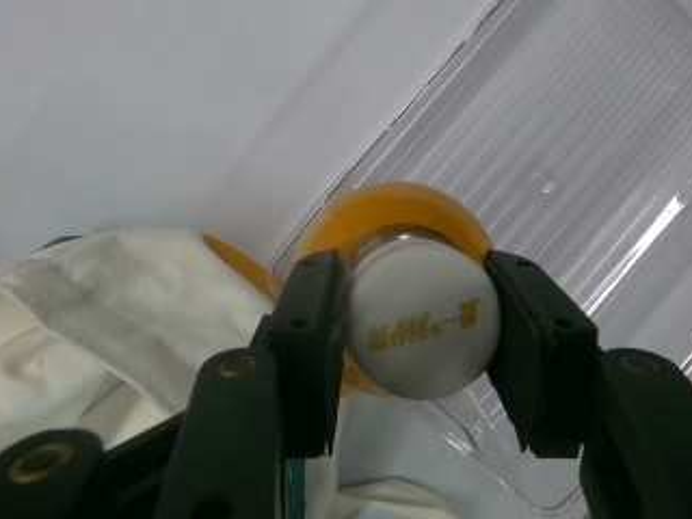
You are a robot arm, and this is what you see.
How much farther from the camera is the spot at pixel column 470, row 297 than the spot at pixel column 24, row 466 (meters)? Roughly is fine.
0.03 m.
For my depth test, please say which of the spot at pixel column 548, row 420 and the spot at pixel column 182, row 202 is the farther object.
The spot at pixel column 182, row 202.
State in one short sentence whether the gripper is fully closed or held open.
The gripper is held partly open, with an object between its fingers.
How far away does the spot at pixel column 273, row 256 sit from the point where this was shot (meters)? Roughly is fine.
0.25 m.
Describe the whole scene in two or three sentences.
A black two-fingered gripper is around an amber bottle with a white cap that has gold lettering on it, seen from above. Behind it, a clear ridged plastic tray rests on a pale surface. Off-white fabric with some green and orange beside it lies to the left.
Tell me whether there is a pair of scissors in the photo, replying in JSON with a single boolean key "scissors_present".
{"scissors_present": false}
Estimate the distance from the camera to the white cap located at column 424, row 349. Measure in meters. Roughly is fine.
0.09 m.
